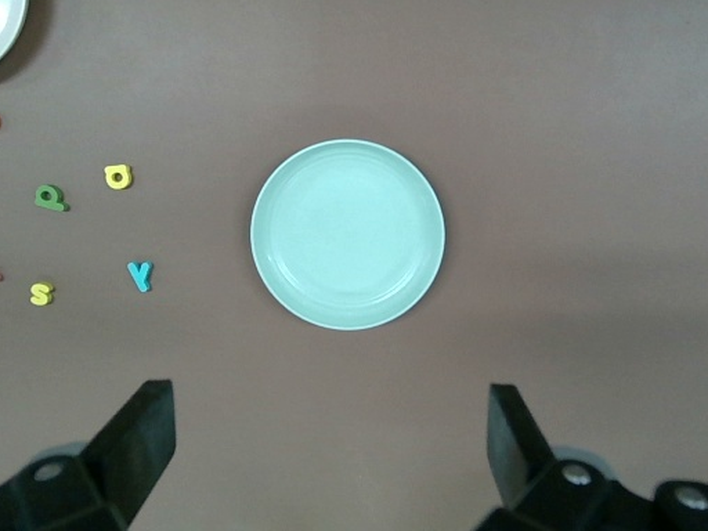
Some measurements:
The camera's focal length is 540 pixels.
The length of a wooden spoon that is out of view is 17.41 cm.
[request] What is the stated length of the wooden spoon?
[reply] 17.41 cm
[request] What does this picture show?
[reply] It shows a pale green round plate and a few colourful letter shapes on a plain surface, with black gripper fingers at the bottom.
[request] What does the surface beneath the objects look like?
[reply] It is a plain, smooth, greyish-brown surface.
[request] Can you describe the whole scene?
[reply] A round, pale aqua-green plate sits near the middle of a greyish-brown surface, with small yellow, green and blue letter shapes scattered to its left. Part of a white rounded object shows in the top left corner. Two black gripper fingers reach in from the bottom corners.
[request] Please estimate how far the green plate seen at <347, 234> lies ahead of the gripper tips along its pointing axis. Reply in plain English.
[reply] Measured along the approach axis, the fingertips are short of the green plate seen at <347, 234> by 16.0in.
